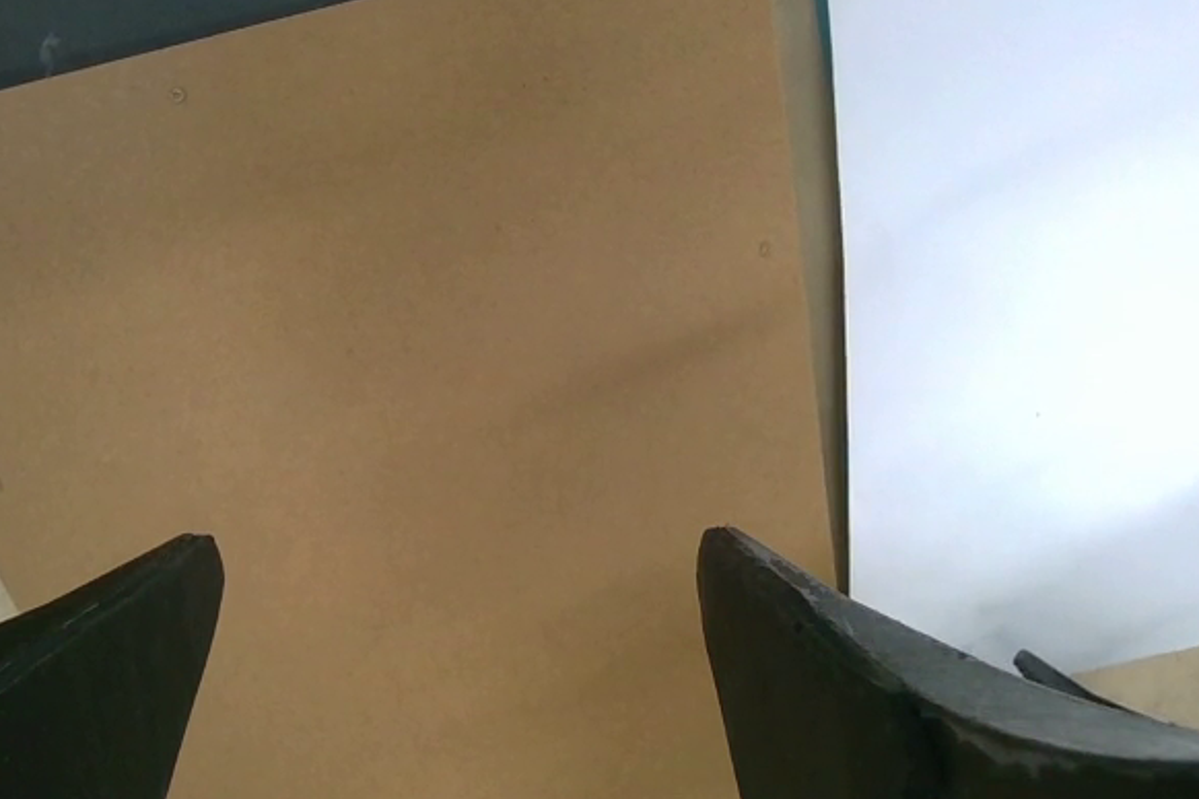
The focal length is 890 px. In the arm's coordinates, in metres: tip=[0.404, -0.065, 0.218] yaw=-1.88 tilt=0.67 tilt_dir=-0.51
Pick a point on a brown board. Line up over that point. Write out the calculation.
Brown board: at (326, 285)
Spot straight below the gripper: (406, 385)
Offset right in the picture ≈ -0.026 m
Offset up in the picture ≈ 0.035 m
Picture right, in the arm's axes = (cos(yaw), sin(yaw)) = (cos(-1.88), sin(-1.88)) = (-0.304, -0.953)
Picture up, in the arm's axes = (-sin(yaw), cos(yaw)) = (0.953, -0.304)
Move = offset right × picture right + offset up × picture up = -0.026 × (-0.304, -0.953) + 0.035 × (0.953, -0.304) = (0.041, 0.014) m
Goal = tip + move = (0.404, -0.065) + (0.041, 0.014) = (0.445, -0.051) m
Length of the move = √(0.041² + 0.014²) = 0.043 m
Lined up before the move (within 0.02 m)? 0.043 ≥ 0.02, so no
